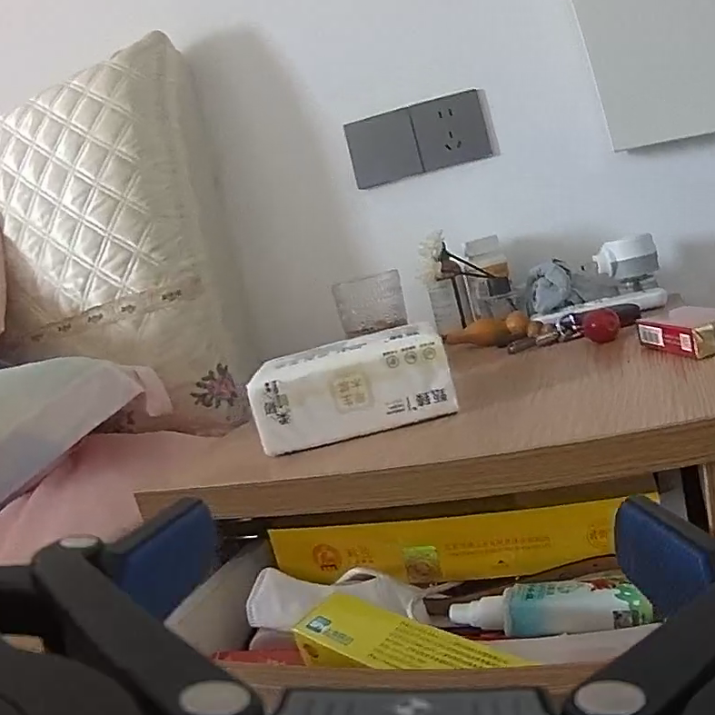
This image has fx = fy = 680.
Input: Viewing this photo the right way up, on which side of the white tissue pack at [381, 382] does the red ball appear: left or right?
A: right B: left
Output: A
Input: Explaining to a person looking back at the camera: is the red ball on their left or right relative to the white tissue pack?
A: left B: right
Output: A
